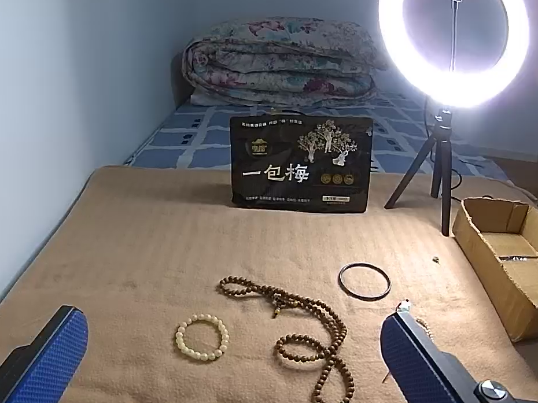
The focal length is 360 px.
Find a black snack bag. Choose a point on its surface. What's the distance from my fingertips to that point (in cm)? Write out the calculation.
Where the fingertips would meet: pixel (229, 304), depth ~ 13.1 cm
Black snack bag: pixel (301, 163), depth ~ 58.7 cm
Ahead = object depth - fingertip depth = 58.7 - 13.1 = 45.6 cm
Right of the fingertips ~ 11.9 cm
Down from the fingertips ~ -11.4 cm
Total distance = sqrt(ahead**2 + right**2 + down**2) = sqrt(45.6**2 + 11.9**2 + (-11.4)**2) = 48.5 cm
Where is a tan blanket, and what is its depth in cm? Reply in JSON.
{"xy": [136, 251], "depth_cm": 50.7}
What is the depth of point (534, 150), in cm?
165.3
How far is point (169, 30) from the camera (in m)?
1.13
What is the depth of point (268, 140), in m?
0.58
